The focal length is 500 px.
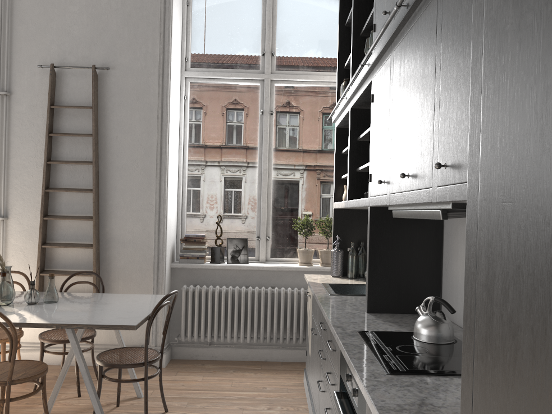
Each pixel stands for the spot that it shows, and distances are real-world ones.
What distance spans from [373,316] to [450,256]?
51 cm

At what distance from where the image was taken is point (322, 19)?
5.22m

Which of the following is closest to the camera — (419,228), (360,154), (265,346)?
(419,228)

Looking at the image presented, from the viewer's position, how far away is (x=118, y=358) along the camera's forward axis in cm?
343

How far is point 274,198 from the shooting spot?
17.0 ft

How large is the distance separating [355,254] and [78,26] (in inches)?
130

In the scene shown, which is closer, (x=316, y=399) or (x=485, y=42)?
(x=485, y=42)

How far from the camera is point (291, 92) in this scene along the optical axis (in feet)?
17.1

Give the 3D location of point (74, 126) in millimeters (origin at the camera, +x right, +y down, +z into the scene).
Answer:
(-1885, -750, 4681)

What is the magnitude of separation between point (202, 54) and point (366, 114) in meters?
2.39

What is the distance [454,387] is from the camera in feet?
5.10

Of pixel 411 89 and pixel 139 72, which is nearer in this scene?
pixel 411 89

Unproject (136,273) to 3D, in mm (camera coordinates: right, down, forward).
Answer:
(-1312, 622, 4671)

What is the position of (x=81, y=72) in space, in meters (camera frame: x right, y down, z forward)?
(-1.82, -1.25, 4.69)

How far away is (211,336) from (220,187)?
1.51 meters

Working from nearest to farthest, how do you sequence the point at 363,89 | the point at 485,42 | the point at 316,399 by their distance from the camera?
the point at 485,42, the point at 363,89, the point at 316,399

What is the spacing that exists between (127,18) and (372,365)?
4.12 m

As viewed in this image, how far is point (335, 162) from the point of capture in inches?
170

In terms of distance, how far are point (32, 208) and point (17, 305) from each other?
4.73ft

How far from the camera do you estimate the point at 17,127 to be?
15.3 ft

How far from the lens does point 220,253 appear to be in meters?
4.98

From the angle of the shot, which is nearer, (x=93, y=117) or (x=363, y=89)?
(x=363, y=89)

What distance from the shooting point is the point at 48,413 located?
3.23 meters
